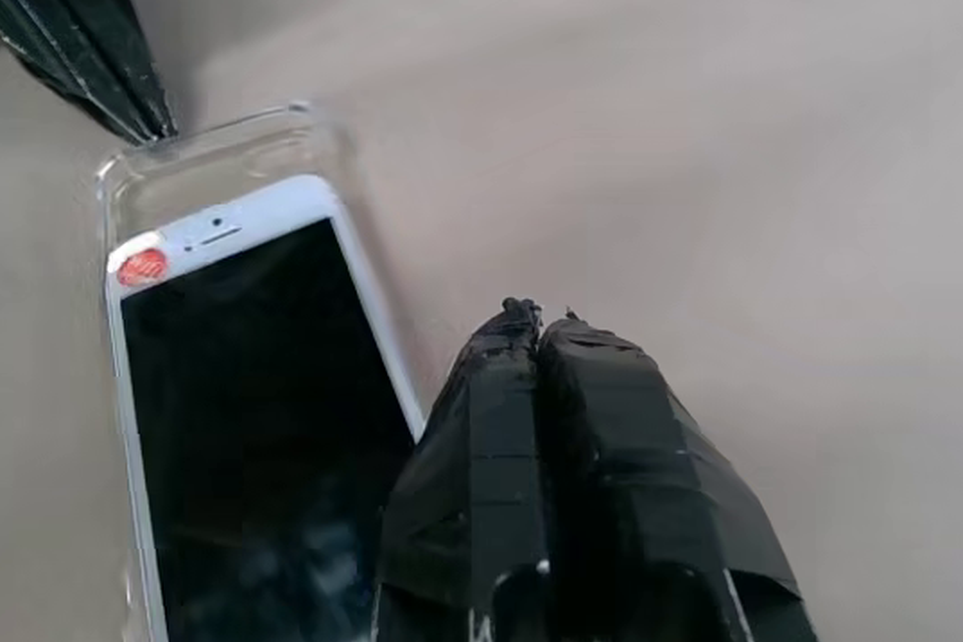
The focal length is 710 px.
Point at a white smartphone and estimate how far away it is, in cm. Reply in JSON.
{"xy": [294, 309], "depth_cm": 15.2}
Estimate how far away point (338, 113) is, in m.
0.174
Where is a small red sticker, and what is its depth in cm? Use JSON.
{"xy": [142, 268], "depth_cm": 15.9}
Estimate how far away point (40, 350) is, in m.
0.154
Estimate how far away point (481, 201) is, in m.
0.159
